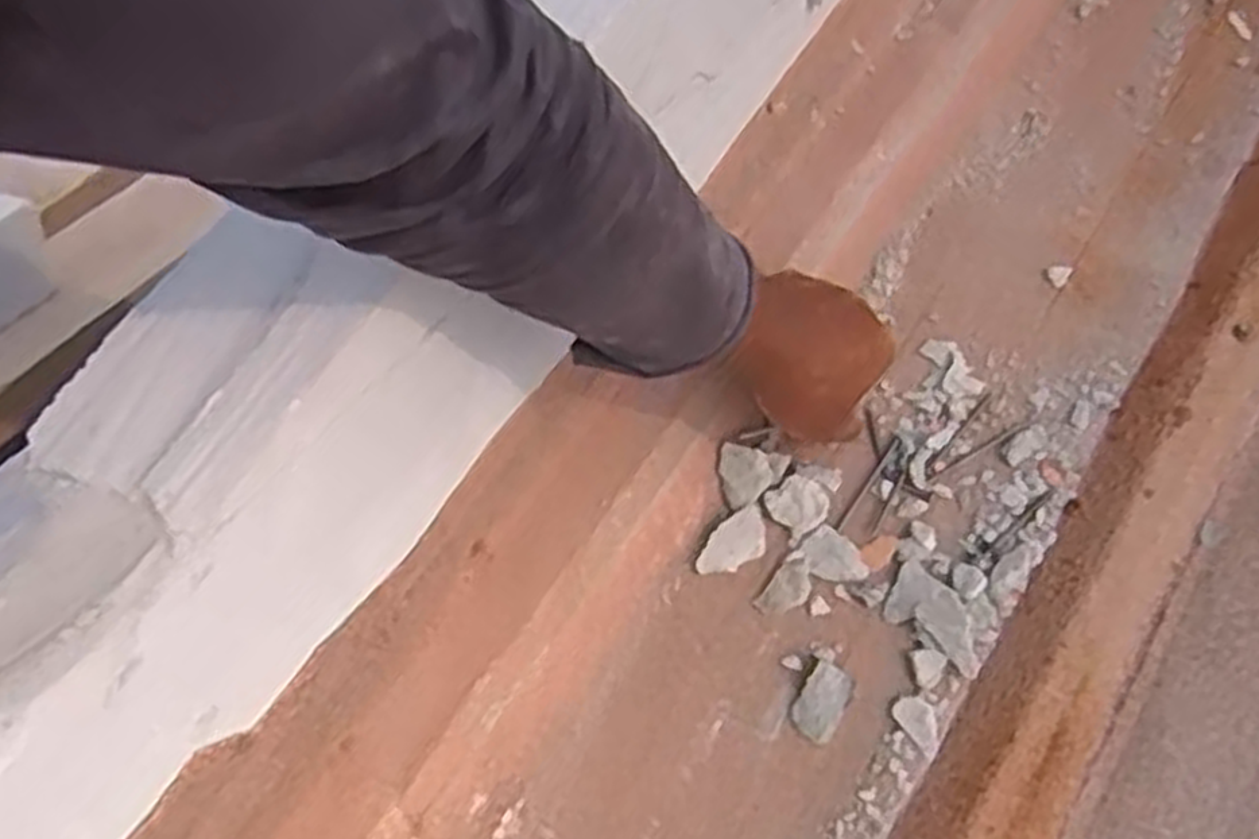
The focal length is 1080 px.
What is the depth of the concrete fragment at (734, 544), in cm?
66.5
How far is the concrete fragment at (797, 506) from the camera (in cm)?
67.2
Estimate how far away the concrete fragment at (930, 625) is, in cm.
63.4
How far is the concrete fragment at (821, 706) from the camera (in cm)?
61.6
